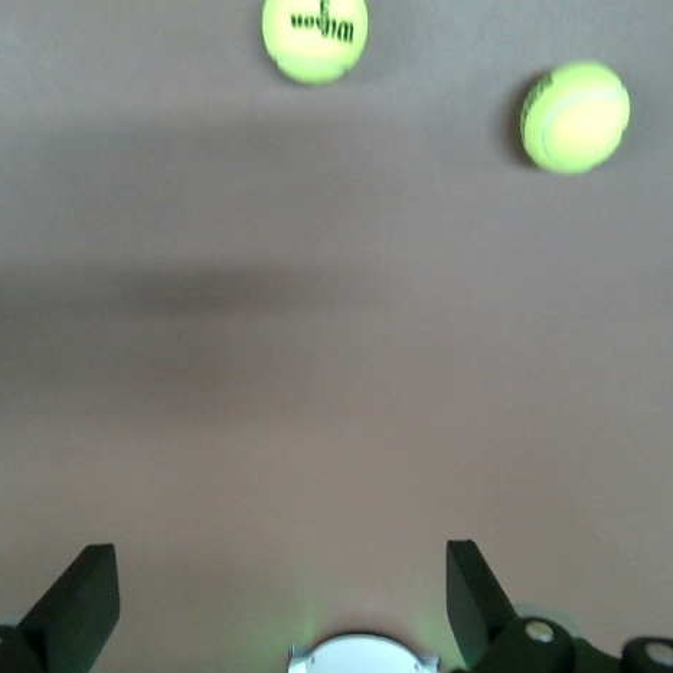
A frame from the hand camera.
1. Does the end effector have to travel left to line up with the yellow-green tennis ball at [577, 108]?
Nope.
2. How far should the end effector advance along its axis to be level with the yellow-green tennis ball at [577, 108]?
Approximately 203 millimeters.
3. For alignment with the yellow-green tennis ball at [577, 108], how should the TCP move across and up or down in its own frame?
174 millimeters right and 187 millimeters up.
